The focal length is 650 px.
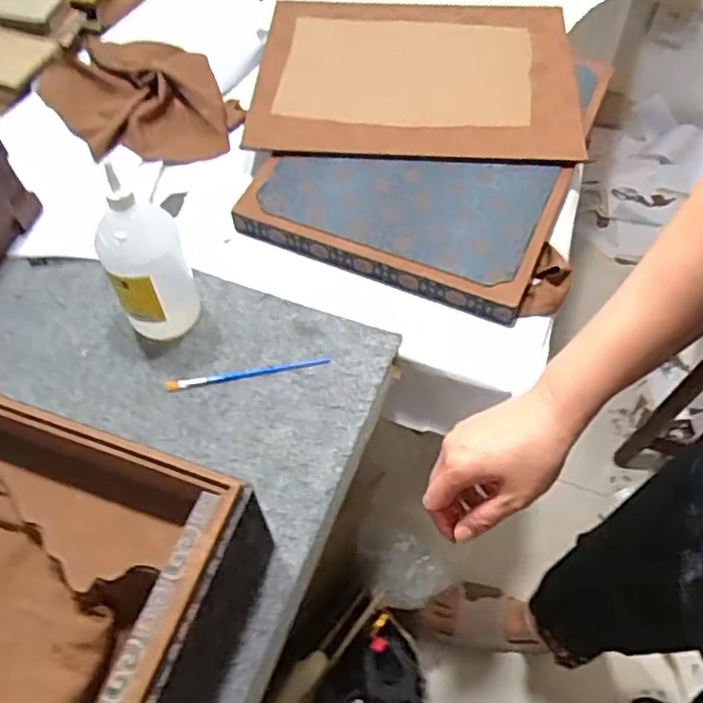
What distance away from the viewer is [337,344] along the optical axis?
679mm

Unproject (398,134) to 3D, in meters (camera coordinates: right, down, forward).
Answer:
(0.060, -0.277, 0.832)

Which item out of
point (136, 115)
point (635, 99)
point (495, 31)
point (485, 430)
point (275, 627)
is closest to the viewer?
point (485, 430)

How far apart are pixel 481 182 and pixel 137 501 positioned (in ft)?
1.75

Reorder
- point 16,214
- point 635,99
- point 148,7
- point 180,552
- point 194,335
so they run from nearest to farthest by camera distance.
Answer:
point 180,552, point 194,335, point 16,214, point 148,7, point 635,99

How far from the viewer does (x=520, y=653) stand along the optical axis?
118.4cm

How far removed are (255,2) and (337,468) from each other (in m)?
0.88

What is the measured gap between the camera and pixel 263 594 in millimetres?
544

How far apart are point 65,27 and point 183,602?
3.131ft

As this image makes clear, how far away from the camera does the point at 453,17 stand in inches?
39.12

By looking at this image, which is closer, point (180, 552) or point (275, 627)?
point (180, 552)

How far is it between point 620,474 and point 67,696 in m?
1.17

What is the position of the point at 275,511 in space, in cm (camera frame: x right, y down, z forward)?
(-6.9, 14.6, 58.5)

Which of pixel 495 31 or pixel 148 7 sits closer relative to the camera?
pixel 495 31

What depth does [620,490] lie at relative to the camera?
134.1 centimetres

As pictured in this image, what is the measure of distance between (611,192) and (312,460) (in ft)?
5.20

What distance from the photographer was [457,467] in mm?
462

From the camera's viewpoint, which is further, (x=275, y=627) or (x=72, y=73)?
(x=72, y=73)

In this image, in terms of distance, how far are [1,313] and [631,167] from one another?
5.749 feet

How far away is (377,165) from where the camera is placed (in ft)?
2.63

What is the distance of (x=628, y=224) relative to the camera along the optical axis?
5.909 ft

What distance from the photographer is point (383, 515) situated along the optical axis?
93.7 centimetres

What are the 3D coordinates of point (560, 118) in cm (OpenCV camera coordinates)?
(27.1, -30.1, 84.5)
